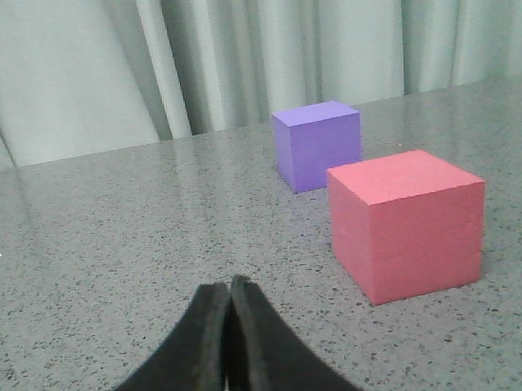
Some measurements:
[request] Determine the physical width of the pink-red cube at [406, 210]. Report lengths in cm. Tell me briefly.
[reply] Best guess: 8.4 cm.
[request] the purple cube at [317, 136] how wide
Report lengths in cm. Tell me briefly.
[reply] Maybe 7.4 cm.
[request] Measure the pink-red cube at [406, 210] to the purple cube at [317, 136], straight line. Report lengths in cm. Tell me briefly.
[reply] Approximately 16.6 cm.
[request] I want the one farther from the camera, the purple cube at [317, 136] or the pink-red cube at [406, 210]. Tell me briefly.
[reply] The purple cube, by depth.
